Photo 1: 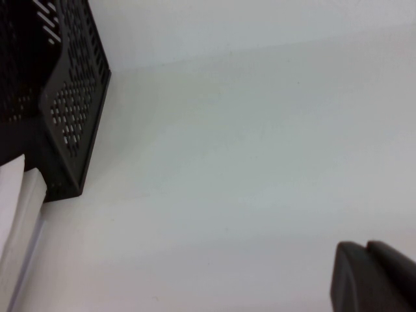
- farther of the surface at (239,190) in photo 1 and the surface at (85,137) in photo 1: The surface at (85,137) in photo 1
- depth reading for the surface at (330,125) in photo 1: 42.4 centimetres
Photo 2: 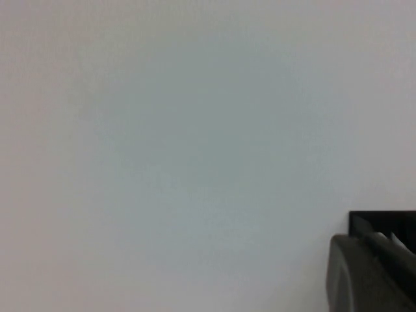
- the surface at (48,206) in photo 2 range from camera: 53.4 centimetres
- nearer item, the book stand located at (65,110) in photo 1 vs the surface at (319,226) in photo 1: The surface at (319,226) in photo 1
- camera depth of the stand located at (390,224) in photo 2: 57.5 centimetres
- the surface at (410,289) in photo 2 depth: 8.7 centimetres
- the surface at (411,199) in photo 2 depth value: 56.9 centimetres
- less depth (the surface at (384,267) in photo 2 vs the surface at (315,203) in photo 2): The surface at (384,267) in photo 2
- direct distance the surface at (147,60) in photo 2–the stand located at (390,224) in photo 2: 41.5 centimetres
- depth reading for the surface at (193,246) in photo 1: 32.5 centimetres
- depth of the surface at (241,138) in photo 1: 42.5 centimetres
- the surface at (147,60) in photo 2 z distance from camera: 51.5 centimetres
